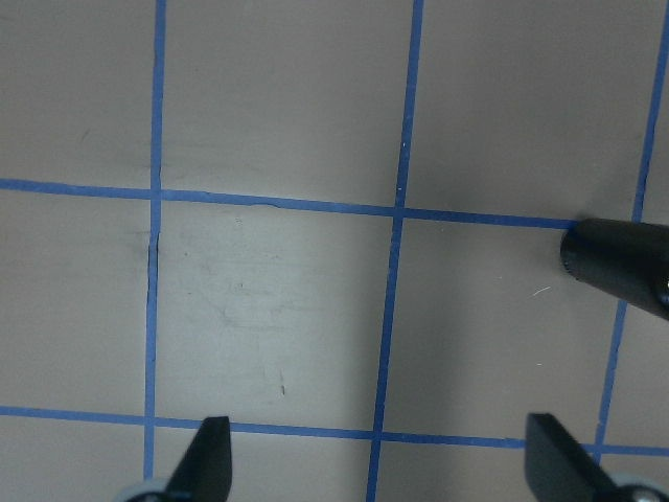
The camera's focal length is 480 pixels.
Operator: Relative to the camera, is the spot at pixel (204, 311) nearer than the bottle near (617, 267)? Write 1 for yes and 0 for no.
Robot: 0
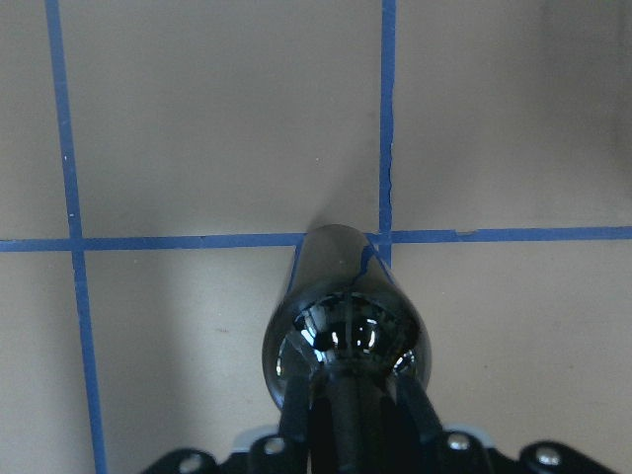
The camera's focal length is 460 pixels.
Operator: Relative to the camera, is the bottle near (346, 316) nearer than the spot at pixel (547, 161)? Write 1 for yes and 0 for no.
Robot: 1
